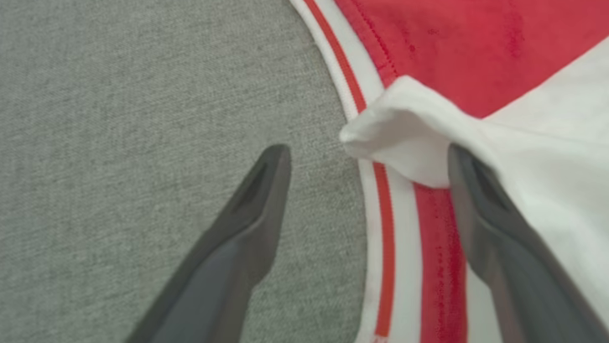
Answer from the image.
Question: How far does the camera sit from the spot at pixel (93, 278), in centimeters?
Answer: 13.3

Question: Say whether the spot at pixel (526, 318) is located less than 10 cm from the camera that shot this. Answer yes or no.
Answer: Yes.

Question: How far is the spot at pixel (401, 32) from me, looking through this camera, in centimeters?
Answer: 13.7

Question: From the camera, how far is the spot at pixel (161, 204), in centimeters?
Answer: 13.8

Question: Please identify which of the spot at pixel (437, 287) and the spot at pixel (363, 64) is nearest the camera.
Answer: spot at pixel (437, 287)

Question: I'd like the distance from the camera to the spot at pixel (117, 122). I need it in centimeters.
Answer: 15.4

